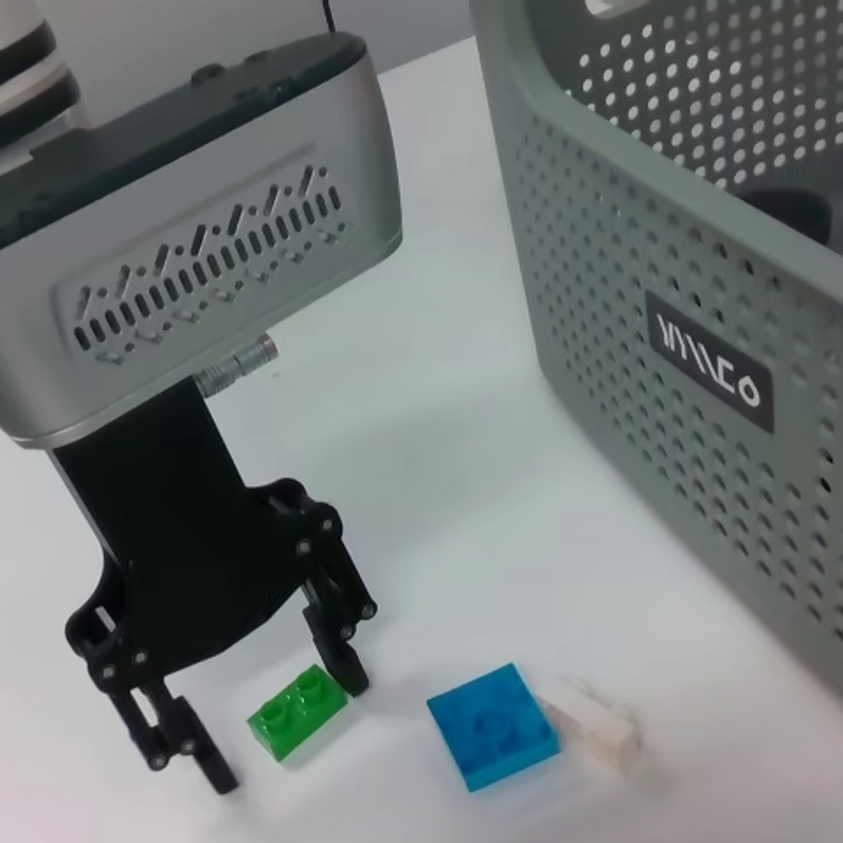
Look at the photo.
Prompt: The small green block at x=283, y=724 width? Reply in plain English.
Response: The small green block at x=283, y=724: about 0.7 in.

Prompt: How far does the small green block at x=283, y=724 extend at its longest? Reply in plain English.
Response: Somewhere around 1.3 in.

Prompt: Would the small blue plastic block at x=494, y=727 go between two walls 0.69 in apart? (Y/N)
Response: N

